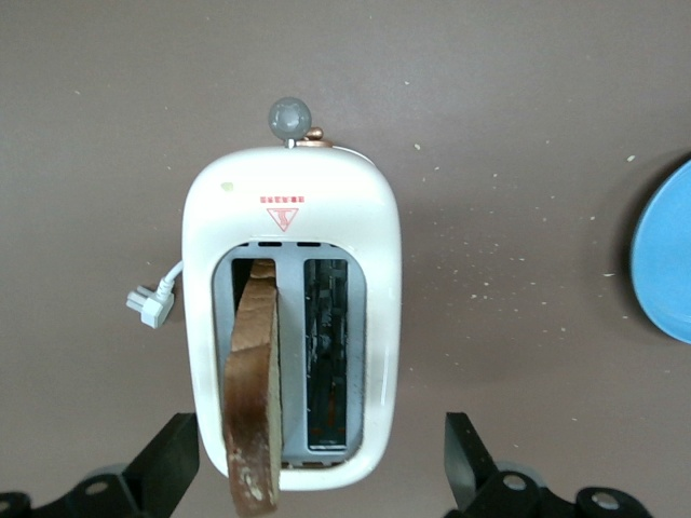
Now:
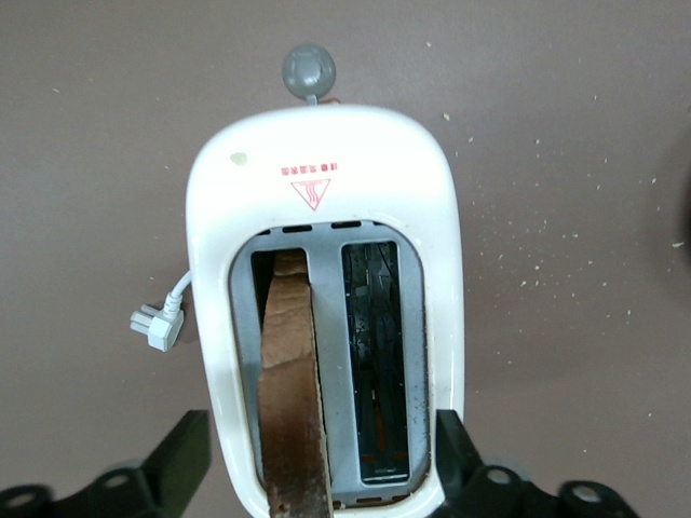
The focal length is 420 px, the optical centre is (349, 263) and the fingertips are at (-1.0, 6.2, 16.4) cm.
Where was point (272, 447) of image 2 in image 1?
[231, 409]
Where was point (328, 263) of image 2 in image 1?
[293, 273]
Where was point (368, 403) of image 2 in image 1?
[324, 386]
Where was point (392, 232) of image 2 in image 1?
[344, 253]
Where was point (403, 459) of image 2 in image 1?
[343, 433]
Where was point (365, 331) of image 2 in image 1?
[329, 327]
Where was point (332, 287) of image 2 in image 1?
[294, 291]
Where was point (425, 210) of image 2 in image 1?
[372, 240]
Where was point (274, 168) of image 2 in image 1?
[254, 196]
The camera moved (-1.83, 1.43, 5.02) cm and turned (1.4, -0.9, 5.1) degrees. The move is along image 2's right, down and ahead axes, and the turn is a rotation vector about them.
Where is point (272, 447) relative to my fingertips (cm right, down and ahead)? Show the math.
Same point in image 1: (231, 409)
Lens distortion: small
Corrected for the turn = (231, 409) rotated by (-1.4, 0.9, -5.1) degrees = (251, 430)
Parallax in x = 251 - 272 = -21 px
Pixels from centre = 251 - 349 = -98 px
Depth = (focal length * move right - pixels from centre * move ahead) / parallax = (420 * (-1.83) - (-98) * 5.02) / (-21) = (-768.6 - (-491.96)) / (-21) = -276.64 / (-21) = 13.2 cm
Right of the camera = (x - centre x) * depth / focal length = (272 - 349) * 13.2 / 420 = -2.4 cm
Down from the camera = (y - centre y) * depth / focal length = (447 - 263) * 13.2 / 420 = 5.8 cm
Offset = (right, down, depth) - fingertips = (-2.4, 5.8, 13.2) - (-1.0, 6.2, 16.4) = (-1.4, -0.4, -3.2) cm
If I closed now, would that point be between the fingertips? maybe
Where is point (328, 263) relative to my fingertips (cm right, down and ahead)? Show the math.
Same point in image 1: (293, 273)
Lens distortion: small
Corrected for the turn = (293, 273) rotated by (-1.4, 0.9, -5.1) degrees = (301, 288)
Parallax in x = 301 - 328 = -27 px
Pixels from centre = 301 - 349 = -48 px
Depth = (focal length * move right - pixels from centre * move ahead) / parallax = (420 * (-1.83) - (-48) * 5.02) / (-27) = (-768.6 - (-240.96)) / (-27) = -527.64 / (-27) = 19.5 cm
Right of the camera = (x - centre x) * depth / focal length = (328 - 349) * 19.5 / 420 = -1.0 cm
Down from the camera = (y - centre y) * depth / focal length = (263 - 263) * 19.5 / 420 = 0.0 cm
Offset = (right, down, depth) - fingertips = (-1.0, 0.0, 19.5) - (-1.0, 6.2, 16.4) = (0.0, -6.2, 3.1) cm
If I closed now, would that point be between the fingertips? no
